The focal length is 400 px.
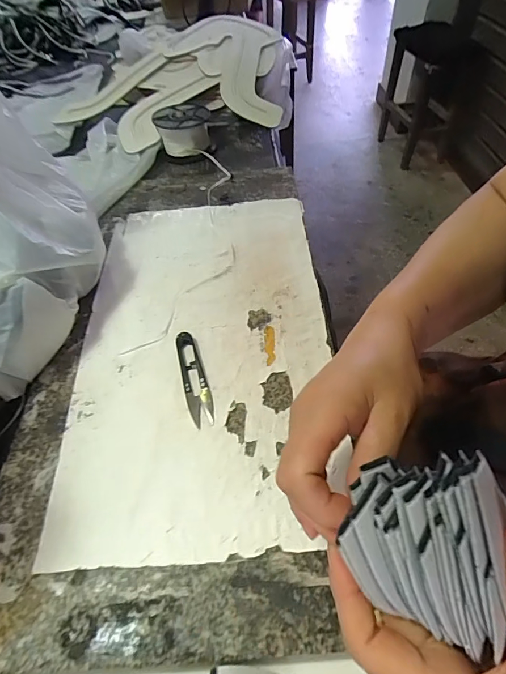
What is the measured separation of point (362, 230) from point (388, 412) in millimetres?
1651

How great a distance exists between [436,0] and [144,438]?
218.6 cm

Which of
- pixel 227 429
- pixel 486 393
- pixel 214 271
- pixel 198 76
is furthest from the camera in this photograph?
pixel 198 76

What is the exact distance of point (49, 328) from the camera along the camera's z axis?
37.8cm

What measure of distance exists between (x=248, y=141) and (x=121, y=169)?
22.4 centimetres

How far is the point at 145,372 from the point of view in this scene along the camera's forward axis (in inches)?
15.35

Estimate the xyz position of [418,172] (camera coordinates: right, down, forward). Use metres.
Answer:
(0.832, -0.829, 2.008)

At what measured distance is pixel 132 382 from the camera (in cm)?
38.5

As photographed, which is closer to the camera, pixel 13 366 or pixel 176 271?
pixel 13 366

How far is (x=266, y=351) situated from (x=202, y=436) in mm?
106

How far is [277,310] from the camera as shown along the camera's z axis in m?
0.430

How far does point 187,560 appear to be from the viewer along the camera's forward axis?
0.936ft

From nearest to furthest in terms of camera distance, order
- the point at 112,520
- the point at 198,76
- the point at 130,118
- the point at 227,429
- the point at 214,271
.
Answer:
the point at 112,520
the point at 227,429
the point at 214,271
the point at 130,118
the point at 198,76

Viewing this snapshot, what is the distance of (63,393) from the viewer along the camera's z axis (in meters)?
0.383

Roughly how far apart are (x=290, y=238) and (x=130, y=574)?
0.398m

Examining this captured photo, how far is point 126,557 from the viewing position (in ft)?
0.947

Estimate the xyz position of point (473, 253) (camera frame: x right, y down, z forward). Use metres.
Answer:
(0.165, -0.062, 0.298)

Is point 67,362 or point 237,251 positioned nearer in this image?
point 67,362

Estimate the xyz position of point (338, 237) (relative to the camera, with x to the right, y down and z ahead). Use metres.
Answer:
(0.367, -0.430, 1.714)

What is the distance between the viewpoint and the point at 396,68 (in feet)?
6.106

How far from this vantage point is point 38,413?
1.212 feet

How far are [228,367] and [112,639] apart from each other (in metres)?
0.221

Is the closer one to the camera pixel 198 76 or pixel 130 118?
pixel 130 118
